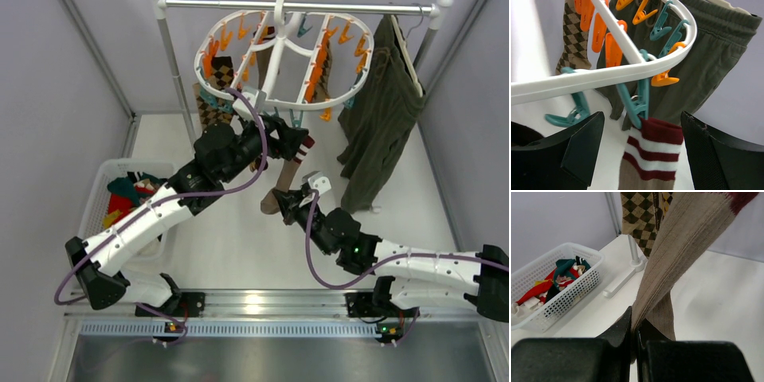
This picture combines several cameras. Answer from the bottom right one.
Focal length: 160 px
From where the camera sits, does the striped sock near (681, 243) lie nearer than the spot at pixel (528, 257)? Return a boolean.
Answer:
true
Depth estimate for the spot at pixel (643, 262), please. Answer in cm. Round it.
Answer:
Estimated at 63 cm.
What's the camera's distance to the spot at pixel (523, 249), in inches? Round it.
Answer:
Its depth is about 23 in.
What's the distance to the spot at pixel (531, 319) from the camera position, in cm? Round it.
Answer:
About 39 cm.
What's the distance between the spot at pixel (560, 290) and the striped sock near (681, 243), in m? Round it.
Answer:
About 0.47 m, straight-line.
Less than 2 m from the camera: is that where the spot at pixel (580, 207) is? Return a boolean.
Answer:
true
